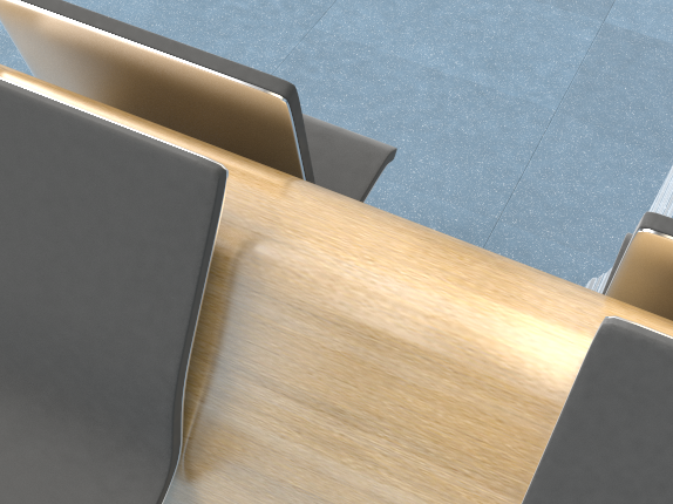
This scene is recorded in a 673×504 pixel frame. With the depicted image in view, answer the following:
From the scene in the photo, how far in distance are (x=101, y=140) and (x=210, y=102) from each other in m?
0.23

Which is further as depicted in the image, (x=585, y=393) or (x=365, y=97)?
(x=365, y=97)

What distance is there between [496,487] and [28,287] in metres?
0.69

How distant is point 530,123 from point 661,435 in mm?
1768

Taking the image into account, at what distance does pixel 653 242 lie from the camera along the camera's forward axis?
1286mm

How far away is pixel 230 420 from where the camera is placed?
1.46 meters

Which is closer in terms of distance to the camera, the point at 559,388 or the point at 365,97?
the point at 559,388

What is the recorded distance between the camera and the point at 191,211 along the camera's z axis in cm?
129

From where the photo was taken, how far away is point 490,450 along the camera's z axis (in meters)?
1.33

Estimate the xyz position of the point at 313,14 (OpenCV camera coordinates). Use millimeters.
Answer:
(-69, -697, 3102)

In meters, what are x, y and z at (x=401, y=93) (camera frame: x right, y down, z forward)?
(0.18, -0.43, 2.88)

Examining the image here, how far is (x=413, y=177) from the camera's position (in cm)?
264

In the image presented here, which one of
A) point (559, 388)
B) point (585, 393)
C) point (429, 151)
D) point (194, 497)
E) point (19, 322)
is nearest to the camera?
point (585, 393)

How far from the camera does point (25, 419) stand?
5.10 ft

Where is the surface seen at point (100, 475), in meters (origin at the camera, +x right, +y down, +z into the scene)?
(-0.35, 0.33, 1.52)

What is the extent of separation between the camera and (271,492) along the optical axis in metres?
1.48

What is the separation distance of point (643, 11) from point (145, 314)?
239cm

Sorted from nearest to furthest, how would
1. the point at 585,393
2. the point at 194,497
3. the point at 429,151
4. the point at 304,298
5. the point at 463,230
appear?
the point at 585,393
the point at 304,298
the point at 194,497
the point at 463,230
the point at 429,151

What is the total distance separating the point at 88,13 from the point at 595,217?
60.1 inches

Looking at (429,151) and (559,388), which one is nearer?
(559,388)

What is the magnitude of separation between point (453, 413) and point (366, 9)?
6.69 ft

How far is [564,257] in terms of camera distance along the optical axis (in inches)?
98.2

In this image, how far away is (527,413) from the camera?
1288mm
